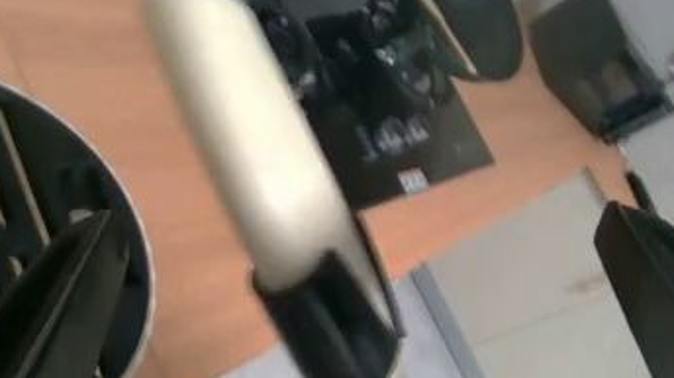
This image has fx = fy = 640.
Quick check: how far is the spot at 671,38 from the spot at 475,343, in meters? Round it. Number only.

1.1

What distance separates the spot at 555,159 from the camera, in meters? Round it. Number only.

1.5

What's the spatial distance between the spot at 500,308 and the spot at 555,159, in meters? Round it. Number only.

0.8

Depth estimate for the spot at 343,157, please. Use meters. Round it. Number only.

0.8

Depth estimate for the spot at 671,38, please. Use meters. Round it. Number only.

1.9

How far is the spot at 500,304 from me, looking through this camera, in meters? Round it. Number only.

2.1

